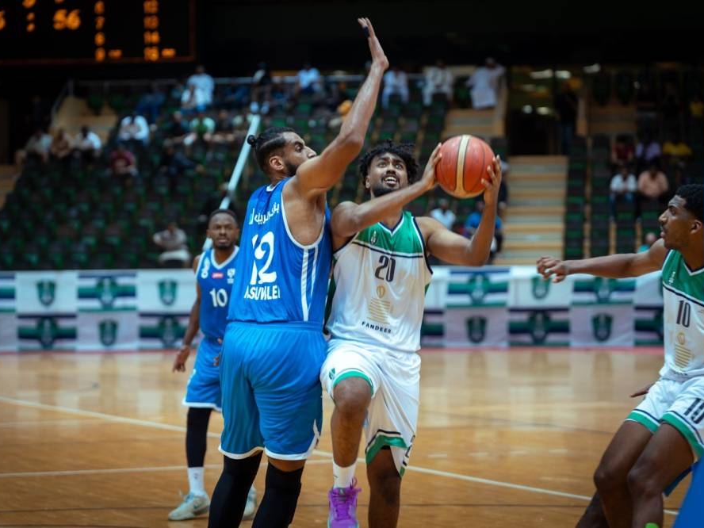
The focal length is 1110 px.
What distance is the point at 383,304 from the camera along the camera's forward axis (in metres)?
5.30

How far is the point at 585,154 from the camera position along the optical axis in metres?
22.0

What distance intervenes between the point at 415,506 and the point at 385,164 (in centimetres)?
236

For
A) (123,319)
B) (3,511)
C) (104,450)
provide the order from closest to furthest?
(3,511)
(104,450)
(123,319)

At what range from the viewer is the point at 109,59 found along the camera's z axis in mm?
18989

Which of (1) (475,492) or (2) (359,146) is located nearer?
(2) (359,146)

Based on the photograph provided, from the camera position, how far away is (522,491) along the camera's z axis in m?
7.18

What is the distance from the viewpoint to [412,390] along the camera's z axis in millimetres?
5294

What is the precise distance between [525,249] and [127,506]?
1458 cm

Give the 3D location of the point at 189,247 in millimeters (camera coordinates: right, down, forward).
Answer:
(-2918, -291, 19820)

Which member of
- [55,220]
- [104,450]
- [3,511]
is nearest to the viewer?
[3,511]

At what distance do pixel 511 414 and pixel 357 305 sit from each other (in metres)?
5.71

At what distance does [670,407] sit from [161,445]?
5196mm

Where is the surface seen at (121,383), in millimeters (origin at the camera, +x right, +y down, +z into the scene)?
(-2786, 1444, 13376)

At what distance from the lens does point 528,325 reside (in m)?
17.3

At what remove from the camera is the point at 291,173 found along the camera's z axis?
5.19 meters

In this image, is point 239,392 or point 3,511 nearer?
point 239,392

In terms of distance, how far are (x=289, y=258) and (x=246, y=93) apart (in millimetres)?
18607

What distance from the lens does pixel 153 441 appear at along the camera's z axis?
9305 mm

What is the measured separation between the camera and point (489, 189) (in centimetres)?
500

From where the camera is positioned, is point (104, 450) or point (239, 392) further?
point (104, 450)

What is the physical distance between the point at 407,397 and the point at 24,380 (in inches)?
378

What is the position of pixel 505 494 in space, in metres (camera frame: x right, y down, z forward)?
(0.98, 1.47, 7.10)
